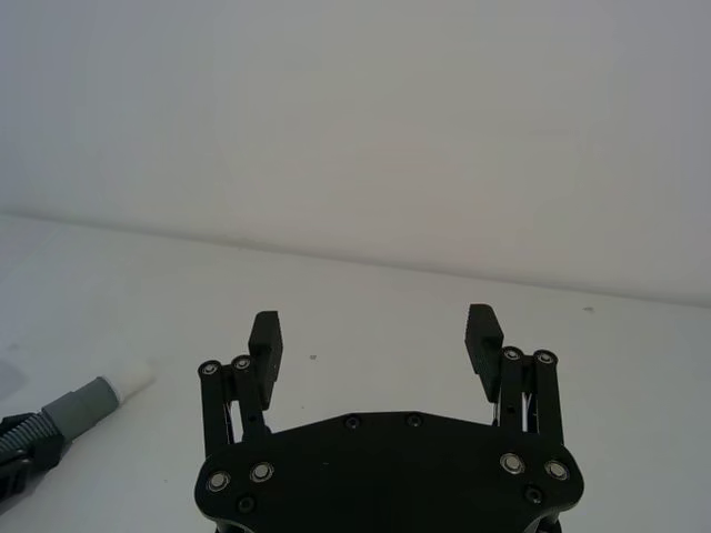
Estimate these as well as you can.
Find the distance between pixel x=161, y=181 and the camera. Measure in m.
~0.482 m
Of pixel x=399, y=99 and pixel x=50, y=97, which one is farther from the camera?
pixel x=50, y=97
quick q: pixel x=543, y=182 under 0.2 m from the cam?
nope
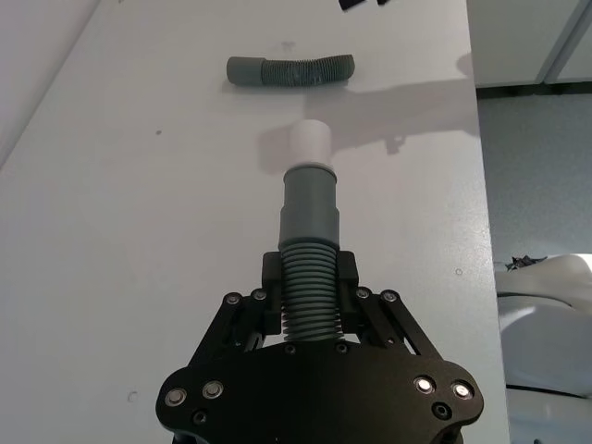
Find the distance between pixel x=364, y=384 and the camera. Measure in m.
~0.104 m
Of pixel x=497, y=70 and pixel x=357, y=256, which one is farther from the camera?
pixel x=497, y=70
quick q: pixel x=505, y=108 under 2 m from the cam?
yep
